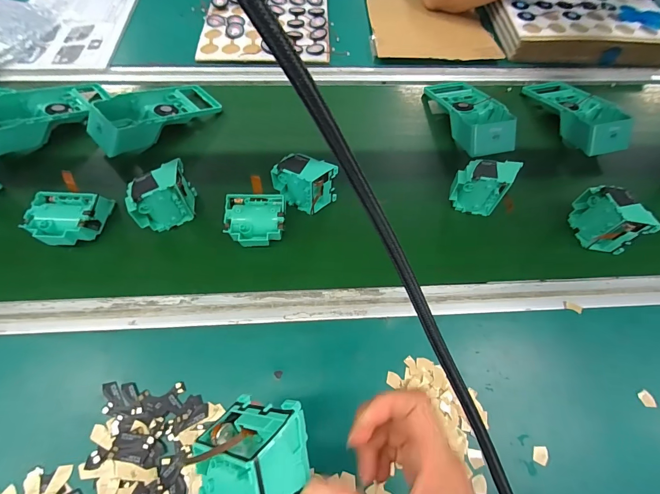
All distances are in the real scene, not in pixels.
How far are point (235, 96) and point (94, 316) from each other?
1.363 feet

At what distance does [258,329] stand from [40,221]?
0.300 meters

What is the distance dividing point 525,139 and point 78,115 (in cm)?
74.3

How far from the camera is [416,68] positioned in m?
0.642

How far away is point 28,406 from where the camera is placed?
1.155ft

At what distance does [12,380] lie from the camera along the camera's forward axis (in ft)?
1.189

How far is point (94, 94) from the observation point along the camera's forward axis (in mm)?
579

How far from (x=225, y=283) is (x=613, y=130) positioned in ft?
2.057

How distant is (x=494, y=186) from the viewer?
1.452 ft

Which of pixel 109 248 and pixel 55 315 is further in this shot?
pixel 109 248

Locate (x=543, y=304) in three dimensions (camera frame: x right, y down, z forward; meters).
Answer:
(0.267, 0.072, 0.418)

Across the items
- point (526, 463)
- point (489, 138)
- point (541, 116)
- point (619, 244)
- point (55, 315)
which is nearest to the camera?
point (526, 463)

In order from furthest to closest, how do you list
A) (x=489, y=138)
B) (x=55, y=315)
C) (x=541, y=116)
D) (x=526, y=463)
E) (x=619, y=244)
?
(x=541, y=116) > (x=489, y=138) > (x=619, y=244) > (x=55, y=315) > (x=526, y=463)

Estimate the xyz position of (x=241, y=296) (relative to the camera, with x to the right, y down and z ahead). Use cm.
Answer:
(-10.8, 6.1, 41.6)

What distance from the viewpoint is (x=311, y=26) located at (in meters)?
0.685

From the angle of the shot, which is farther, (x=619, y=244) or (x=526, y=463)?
(x=619, y=244)

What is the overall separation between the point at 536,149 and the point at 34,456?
0.787 metres

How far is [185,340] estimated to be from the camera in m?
0.387

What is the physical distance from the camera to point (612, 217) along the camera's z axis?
16.46 inches

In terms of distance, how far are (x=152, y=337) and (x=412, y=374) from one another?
29.5cm

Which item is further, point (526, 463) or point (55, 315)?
point (55, 315)

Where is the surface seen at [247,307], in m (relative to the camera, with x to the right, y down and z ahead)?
(-0.098, 0.072, 0.408)

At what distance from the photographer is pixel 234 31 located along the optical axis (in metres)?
0.660
